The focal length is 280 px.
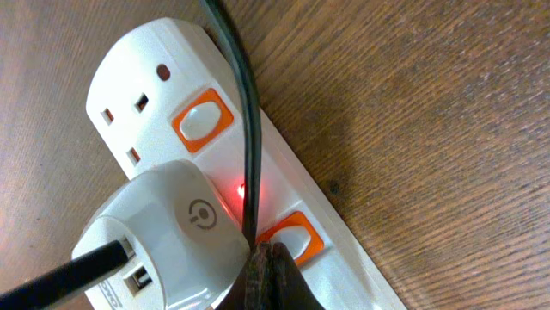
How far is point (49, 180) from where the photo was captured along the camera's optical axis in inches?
8.68

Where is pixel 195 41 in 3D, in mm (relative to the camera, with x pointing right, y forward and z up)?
(-30, 107, 43)

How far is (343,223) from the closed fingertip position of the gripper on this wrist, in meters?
0.031

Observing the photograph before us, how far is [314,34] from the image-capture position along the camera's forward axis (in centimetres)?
10.1

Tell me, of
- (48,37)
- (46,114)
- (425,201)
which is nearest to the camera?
(425,201)

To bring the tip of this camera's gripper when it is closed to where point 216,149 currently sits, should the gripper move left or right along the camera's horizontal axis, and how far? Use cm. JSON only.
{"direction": "left", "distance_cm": 2.0}

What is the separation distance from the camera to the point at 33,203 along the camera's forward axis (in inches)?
9.58

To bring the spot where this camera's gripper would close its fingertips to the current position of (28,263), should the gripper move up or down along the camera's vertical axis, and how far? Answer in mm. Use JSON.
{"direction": "down", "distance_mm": 75}

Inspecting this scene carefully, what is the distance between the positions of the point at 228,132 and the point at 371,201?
59 millimetres

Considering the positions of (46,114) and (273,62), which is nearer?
(273,62)

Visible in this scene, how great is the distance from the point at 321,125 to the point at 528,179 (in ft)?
0.212

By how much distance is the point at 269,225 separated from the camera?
0.097 m

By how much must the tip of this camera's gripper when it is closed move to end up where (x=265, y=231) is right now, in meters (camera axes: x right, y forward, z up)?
(-0.002, 0.003, 0.008)

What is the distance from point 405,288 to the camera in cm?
10.5

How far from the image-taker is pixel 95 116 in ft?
0.422

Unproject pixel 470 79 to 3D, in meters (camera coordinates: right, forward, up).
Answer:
(0.059, 0.082, 0.022)

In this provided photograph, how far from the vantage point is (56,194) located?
0.722 feet

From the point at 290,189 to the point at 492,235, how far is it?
0.217 ft

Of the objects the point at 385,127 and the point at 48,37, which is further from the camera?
the point at 48,37

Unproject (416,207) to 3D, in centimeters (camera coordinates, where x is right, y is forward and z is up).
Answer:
(5.0, 9.7, -1.9)

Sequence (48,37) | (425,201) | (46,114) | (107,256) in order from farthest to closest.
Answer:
(46,114) → (48,37) → (425,201) → (107,256)

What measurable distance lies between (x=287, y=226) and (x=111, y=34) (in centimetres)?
14.1

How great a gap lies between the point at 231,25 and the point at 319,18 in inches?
1.49

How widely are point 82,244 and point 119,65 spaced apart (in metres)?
0.069

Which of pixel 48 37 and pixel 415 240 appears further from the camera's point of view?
pixel 48 37

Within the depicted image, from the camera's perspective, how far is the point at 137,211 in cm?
7.6

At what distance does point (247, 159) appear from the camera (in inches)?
3.69
